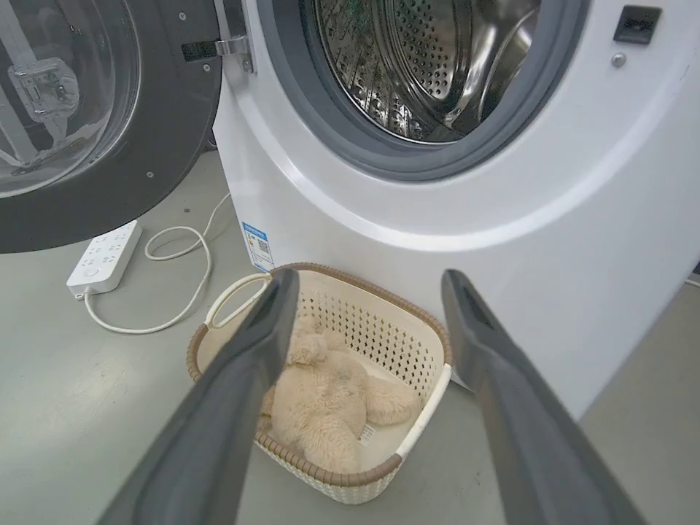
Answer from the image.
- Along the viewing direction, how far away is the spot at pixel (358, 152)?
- The spot at pixel (358, 152) sits about 430mm away.
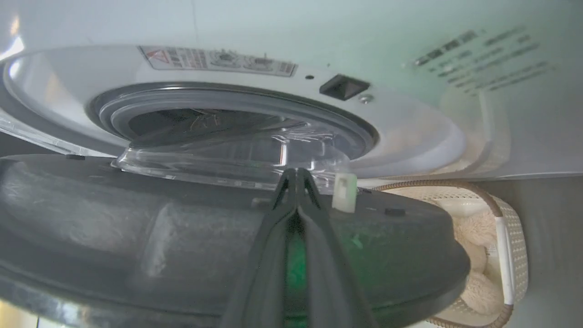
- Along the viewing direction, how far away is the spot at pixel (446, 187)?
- The spot at pixel (446, 187) sits about 391mm away.
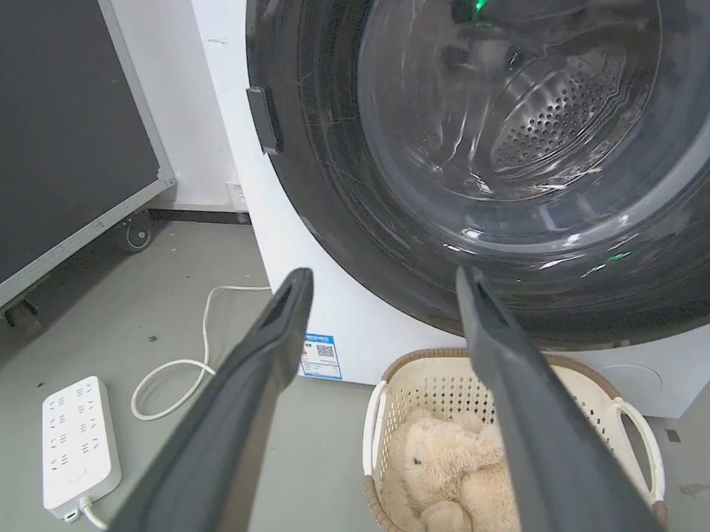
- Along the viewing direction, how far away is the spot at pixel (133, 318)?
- The spot at pixel (133, 318) sits about 900mm away.
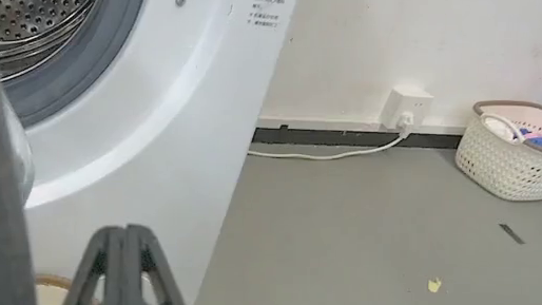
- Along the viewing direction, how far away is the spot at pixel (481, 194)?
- The spot at pixel (481, 194) sits about 1345mm away.
